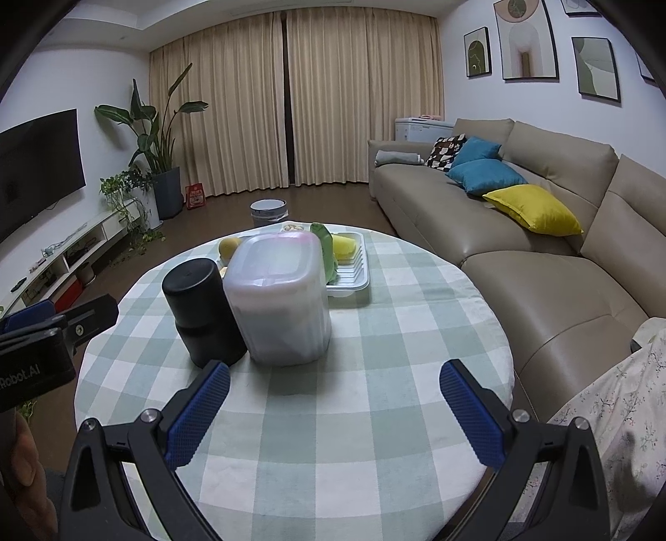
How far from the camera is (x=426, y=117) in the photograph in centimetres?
188.5

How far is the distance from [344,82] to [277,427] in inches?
117.50

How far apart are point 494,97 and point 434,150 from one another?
2.471 ft

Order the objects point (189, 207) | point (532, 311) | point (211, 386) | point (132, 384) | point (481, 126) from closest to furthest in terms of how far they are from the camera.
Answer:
point (211, 386), point (132, 384), point (532, 311), point (481, 126), point (189, 207)

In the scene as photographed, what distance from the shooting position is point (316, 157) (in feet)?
8.48

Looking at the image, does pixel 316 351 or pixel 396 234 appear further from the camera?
pixel 396 234

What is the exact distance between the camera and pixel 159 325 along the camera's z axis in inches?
13.13

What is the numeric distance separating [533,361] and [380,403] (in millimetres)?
397

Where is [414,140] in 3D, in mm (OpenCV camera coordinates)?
(733, -1347, 1949)

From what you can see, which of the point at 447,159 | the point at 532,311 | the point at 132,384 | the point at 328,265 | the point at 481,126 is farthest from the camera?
the point at 447,159

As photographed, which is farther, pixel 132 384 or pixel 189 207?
pixel 189 207

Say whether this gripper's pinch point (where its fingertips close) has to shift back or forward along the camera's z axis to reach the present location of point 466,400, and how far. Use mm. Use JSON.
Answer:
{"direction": "back", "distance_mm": 49}

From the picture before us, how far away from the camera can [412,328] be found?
1.042 feet

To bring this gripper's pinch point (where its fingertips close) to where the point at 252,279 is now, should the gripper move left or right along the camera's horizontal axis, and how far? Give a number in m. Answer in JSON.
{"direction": "left", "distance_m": 0.070}

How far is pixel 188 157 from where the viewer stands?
2.40 meters

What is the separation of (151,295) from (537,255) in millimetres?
1041

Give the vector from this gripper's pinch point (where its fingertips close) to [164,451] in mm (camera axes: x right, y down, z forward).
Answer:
(-54, 14, -75)

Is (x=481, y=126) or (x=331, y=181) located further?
(x=331, y=181)

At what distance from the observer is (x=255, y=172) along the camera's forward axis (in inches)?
103.29

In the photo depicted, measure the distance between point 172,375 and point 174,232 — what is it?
213.9cm

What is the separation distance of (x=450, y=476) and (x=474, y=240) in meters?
0.76

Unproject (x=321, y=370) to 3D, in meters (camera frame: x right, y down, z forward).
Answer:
(-0.014, 0.090, 0.270)

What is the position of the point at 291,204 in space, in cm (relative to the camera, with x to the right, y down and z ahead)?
(-38.3, -77.2, 222.5)

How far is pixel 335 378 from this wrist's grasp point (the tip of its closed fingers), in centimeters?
14.5

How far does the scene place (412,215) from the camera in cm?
112.7

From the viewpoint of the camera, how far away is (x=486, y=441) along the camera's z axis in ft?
0.21

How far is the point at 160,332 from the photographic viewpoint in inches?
12.57
